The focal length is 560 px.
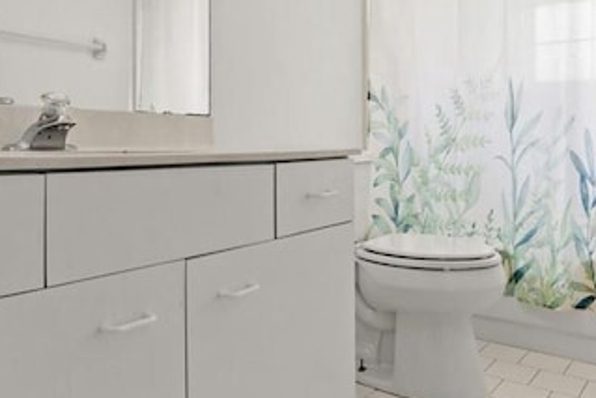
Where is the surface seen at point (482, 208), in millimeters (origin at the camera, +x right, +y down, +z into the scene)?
(728, 33, 2160)

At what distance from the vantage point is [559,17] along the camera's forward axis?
193cm

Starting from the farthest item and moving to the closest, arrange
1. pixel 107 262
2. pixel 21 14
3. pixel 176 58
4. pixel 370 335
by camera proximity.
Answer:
pixel 370 335
pixel 176 58
pixel 21 14
pixel 107 262

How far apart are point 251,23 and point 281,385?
1.16 meters

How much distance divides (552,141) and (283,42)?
104 centimetres

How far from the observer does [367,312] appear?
1.98 metres

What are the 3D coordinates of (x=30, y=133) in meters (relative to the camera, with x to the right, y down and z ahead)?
(-0.51, -0.13, 1.12)

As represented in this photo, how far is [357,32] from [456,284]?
1205 mm

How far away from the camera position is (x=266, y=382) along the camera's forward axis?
1.23 m

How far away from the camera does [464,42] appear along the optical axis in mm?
2157

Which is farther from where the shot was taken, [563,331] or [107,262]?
[563,331]

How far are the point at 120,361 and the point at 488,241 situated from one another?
62.6 inches

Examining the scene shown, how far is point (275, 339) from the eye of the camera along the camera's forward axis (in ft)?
4.08

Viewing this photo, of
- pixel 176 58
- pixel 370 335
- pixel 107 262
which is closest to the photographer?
pixel 107 262

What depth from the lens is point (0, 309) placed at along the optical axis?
79 cm

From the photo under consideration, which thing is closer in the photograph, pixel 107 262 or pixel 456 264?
pixel 107 262

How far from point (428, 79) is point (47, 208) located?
176 cm

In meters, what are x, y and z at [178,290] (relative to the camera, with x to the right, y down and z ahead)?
(-0.21, 0.16, 1.03)

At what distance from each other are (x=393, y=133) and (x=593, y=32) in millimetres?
848

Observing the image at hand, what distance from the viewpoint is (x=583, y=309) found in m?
1.99

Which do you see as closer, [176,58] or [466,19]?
[176,58]

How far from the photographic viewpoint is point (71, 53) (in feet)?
4.51

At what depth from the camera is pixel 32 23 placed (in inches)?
51.2
